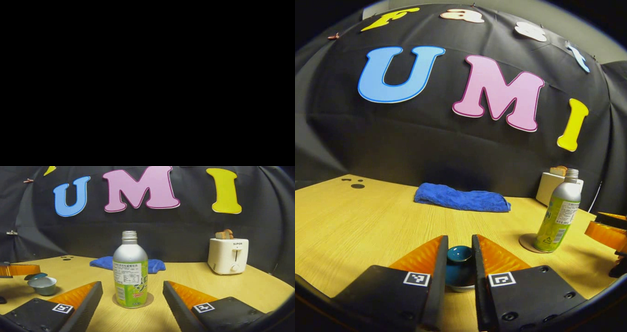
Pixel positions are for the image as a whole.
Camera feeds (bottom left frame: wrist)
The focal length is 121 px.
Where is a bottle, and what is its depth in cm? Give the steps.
Location: (130, 276)
Endpoints: (112, 269), (148, 269)
Size in the image = 148 - 112 = 36 px
Real size ~ 7.2 cm
Depth = focal length * real size / size in the image = 121 * 7.2 / 36 = 24.2 cm
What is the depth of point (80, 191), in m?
0.585
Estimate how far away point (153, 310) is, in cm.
22.7
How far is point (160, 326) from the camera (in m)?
0.164
